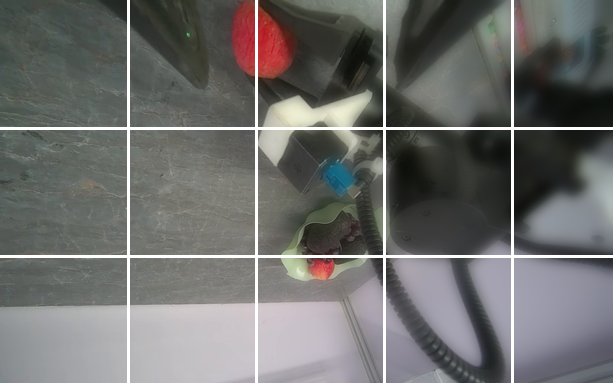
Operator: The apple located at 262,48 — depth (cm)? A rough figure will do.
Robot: 17 cm
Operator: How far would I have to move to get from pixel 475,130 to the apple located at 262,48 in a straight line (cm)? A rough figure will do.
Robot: 19 cm
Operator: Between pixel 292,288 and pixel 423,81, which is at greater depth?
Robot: pixel 292,288
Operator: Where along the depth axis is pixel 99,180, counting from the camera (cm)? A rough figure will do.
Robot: 26 cm
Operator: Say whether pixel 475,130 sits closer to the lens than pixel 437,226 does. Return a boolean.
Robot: false
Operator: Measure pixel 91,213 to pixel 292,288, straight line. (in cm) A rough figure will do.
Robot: 49 cm
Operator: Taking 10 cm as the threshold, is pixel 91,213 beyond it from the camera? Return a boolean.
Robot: true
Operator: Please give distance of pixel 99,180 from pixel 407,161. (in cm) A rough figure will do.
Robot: 34 cm
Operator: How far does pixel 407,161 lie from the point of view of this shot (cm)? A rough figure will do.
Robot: 16 cm
